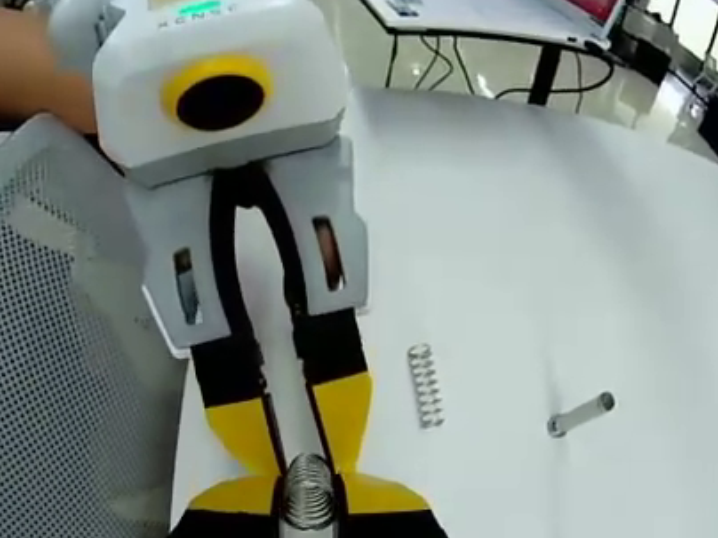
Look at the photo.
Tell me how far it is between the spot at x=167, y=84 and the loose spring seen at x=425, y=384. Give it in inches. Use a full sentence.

distance from the spot at x=167, y=84 to the loose spring seen at x=425, y=384 is roughly 8.3 in

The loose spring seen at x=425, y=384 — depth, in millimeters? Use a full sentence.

The loose spring seen at x=425, y=384 is at a depth of 227 mm.

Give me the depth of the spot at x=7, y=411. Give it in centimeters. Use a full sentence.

The range from the camera to the spot at x=7, y=411 is 12.5 cm.

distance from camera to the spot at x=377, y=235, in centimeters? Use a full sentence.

From the viewpoint of this photo, the spot at x=377, y=235 is 30.0 cm away.

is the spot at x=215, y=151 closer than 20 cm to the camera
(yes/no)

yes

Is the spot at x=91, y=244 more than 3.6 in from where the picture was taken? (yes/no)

yes

